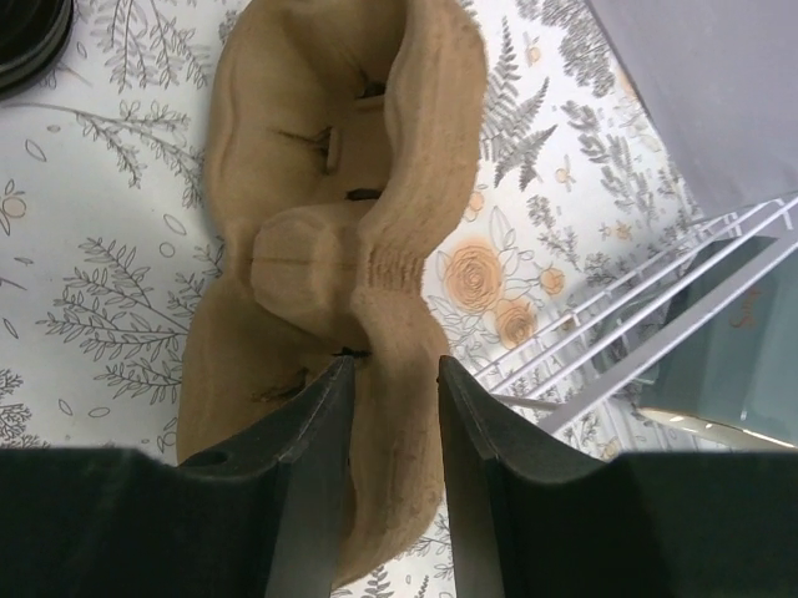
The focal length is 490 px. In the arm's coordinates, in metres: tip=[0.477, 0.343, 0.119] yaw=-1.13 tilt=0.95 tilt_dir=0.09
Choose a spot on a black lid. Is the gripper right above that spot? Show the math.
Black lid: at (34, 25)
Spot straight below the gripper: (394, 367)
Gap right in the image: about -0.104 m
Gap up in the image: about 0.111 m
Image right, in the arm's axes = (cos(yaw), sin(yaw)) = (cos(-1.13), sin(-1.13)) = (0.427, -0.904)
Image up, in the arm's axes = (-sin(yaw), cos(yaw)) = (0.904, 0.427)
Move = gap right * image right + gap up * image up = -0.104 * (0.427, -0.904) + 0.111 * (0.904, 0.427) = (0.056, 0.141) m
New position = tip + move = (0.477, 0.343) + (0.056, 0.141) = (0.533, 0.484) m
Length of the move = sqrt(0.056^2 + 0.141^2) = 0.152 m
Lined up (within 0.02 m)? 0.152 >= 0.02, so no
